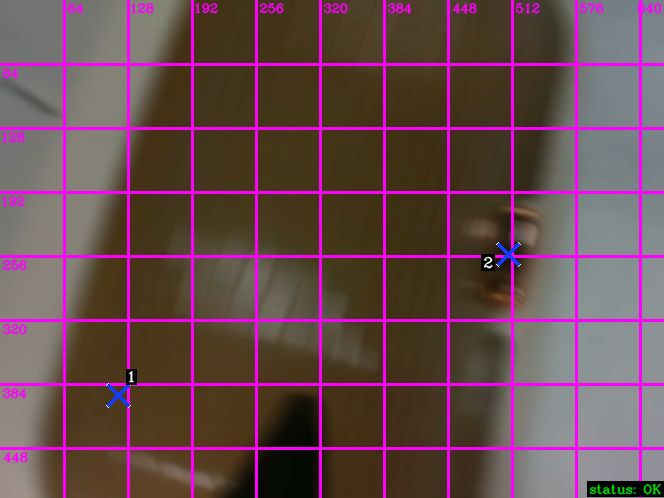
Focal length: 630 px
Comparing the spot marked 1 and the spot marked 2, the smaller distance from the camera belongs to the spot marked 1.
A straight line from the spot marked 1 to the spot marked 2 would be 170mm long.
